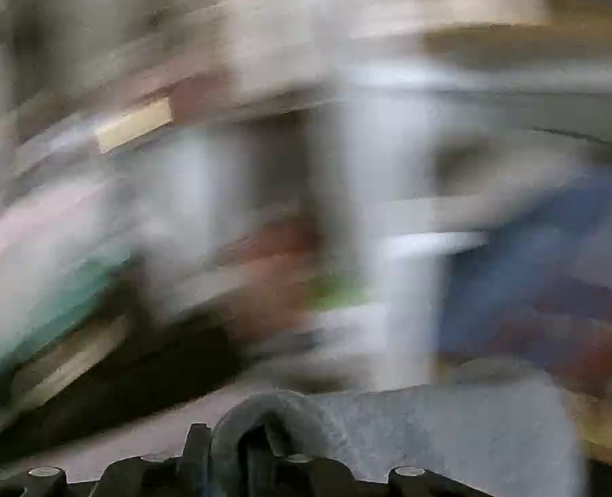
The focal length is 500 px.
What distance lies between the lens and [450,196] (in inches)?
15.31

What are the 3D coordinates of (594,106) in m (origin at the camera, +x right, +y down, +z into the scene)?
(0.304, -0.154, 0.453)

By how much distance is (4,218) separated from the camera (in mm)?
497

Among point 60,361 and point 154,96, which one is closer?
point 60,361

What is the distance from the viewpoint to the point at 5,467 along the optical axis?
38.4cm

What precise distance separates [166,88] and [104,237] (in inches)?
10.20

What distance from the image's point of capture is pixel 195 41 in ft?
1.653

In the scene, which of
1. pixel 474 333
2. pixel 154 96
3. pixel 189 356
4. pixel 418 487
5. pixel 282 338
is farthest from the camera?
pixel 154 96

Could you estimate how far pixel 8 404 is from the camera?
0.447 meters

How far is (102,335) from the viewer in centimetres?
50.2

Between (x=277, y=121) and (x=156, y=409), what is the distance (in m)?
0.471

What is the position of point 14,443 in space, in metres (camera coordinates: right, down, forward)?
(-0.272, 0.181, 0.395)

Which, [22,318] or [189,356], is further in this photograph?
[189,356]

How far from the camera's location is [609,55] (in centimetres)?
34.6

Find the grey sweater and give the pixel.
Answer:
(443,427)

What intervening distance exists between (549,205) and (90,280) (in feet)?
1.470

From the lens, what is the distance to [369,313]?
0.413 metres

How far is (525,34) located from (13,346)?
56.2 cm
